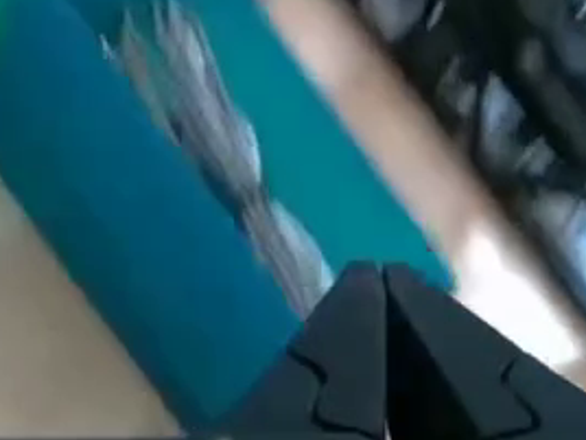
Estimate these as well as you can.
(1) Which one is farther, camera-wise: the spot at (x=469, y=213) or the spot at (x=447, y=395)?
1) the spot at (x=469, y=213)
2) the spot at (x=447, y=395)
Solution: 1) the spot at (x=469, y=213)
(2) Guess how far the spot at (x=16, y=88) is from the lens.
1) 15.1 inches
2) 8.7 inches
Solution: 2) 8.7 inches
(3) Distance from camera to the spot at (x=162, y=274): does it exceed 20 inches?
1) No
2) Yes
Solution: 1) No
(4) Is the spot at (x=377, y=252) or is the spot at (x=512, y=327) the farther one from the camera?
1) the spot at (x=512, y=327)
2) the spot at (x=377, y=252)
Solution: 1) the spot at (x=512, y=327)
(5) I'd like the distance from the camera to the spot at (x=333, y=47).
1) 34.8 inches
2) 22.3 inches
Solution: 2) 22.3 inches
